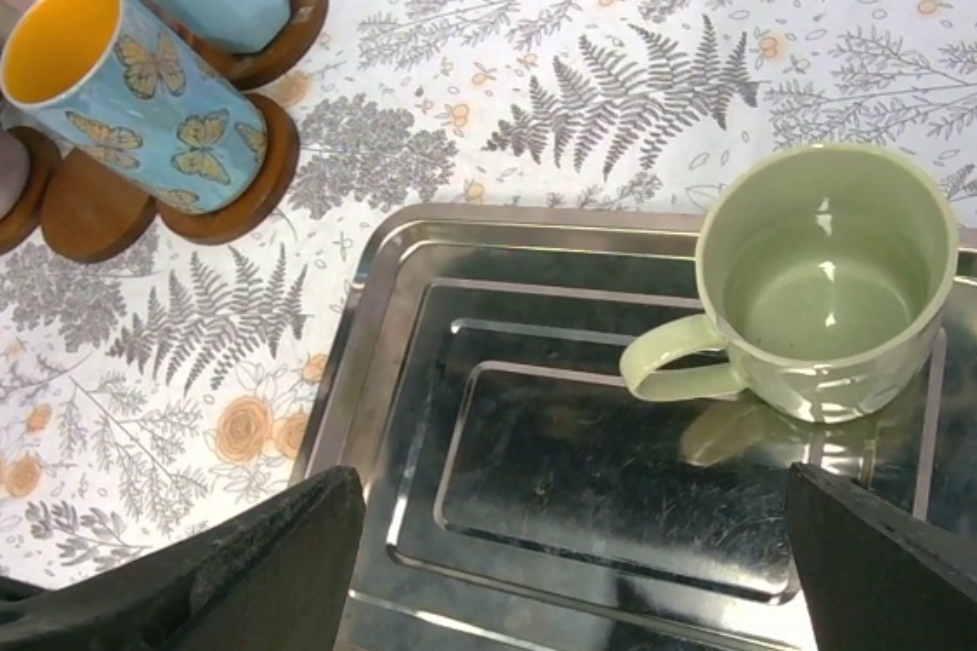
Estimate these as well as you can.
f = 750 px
How much jaw opening does the butterfly mug seen at (x=106, y=78) require? (in inches) Digits only.
Answer: 3.1
Do you think the pale green cup seen at (x=826, y=240) or the butterfly mug seen at (x=106, y=78) is closer to the camera?
Answer: pale green cup
What's the camera depth reading for the rectangular steel tray seen at (x=577, y=617)? (in inches) Digits only.
Answer: 13.4
